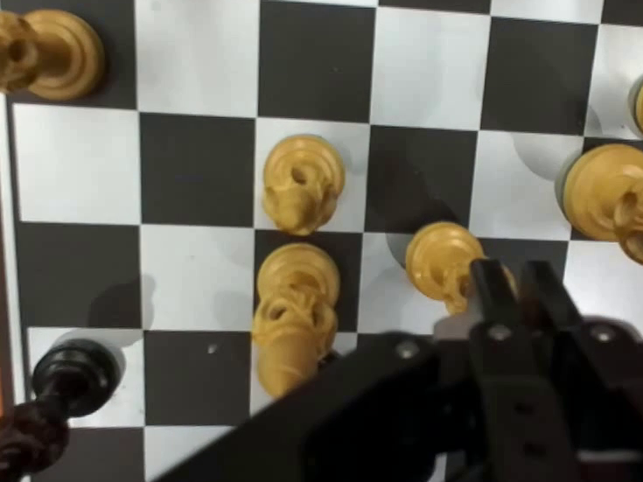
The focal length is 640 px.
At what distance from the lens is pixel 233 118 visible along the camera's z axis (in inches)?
8.95

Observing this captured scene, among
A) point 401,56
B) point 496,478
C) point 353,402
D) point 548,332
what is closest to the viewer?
point 496,478

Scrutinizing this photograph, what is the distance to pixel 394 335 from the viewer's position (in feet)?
0.40

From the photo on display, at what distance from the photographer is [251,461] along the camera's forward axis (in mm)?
92

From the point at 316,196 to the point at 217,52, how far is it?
75 millimetres

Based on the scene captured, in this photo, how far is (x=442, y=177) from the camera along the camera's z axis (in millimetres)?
230

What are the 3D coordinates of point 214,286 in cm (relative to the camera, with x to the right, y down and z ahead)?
(-3.8, 1.7, 24.2)

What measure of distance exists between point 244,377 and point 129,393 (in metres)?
0.04

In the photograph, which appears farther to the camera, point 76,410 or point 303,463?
point 76,410

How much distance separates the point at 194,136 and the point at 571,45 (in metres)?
0.14

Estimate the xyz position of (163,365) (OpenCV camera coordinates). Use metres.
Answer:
(-0.059, 0.047, 0.250)

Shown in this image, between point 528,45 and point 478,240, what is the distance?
72 millimetres

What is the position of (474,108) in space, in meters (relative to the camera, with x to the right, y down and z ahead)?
(0.055, -0.047, 0.224)

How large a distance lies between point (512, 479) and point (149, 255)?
185 millimetres

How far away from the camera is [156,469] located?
262 mm

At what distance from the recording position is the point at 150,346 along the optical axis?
0.816 feet

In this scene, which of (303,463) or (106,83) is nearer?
(303,463)

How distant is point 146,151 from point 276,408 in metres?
0.15

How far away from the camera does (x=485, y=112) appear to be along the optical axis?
0.22 metres

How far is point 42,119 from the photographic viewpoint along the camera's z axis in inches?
9.02

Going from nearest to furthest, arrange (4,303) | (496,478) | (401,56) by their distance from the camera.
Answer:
1. (496,478)
2. (401,56)
3. (4,303)

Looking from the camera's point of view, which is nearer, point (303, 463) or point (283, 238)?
point (303, 463)

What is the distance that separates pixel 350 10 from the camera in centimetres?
21.7
